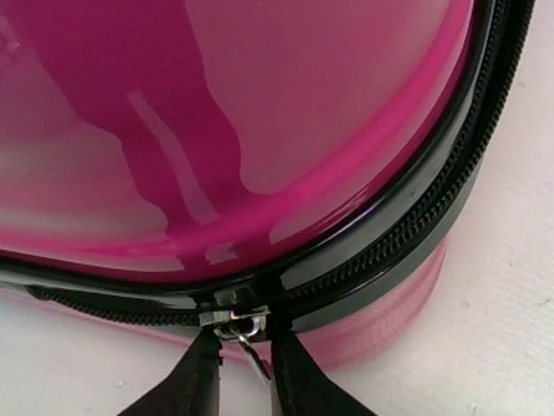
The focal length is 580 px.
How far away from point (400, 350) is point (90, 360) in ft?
0.473

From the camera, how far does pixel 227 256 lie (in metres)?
0.107

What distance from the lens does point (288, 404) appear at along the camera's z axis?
0.094 metres

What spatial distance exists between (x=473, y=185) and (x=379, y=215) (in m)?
0.162

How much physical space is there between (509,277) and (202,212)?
179 millimetres

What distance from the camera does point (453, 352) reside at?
0.751 feet

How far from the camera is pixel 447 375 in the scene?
22.5 centimetres

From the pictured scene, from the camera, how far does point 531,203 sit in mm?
249

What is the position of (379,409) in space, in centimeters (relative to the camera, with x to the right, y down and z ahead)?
(4.0, 8.0, 22.5)

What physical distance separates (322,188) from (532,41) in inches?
8.95

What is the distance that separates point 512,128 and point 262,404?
0.165 m

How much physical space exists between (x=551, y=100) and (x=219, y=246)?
0.218 m

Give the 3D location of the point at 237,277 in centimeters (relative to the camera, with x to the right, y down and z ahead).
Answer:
(-0.8, 1.4, 11.5)

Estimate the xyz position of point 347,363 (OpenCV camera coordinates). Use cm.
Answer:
(2.8, 6.4, 23.3)

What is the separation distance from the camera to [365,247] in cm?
11.5

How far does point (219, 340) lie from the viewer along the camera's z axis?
134mm

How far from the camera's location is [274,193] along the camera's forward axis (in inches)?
3.77

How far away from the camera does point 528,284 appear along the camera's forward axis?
23.4 centimetres
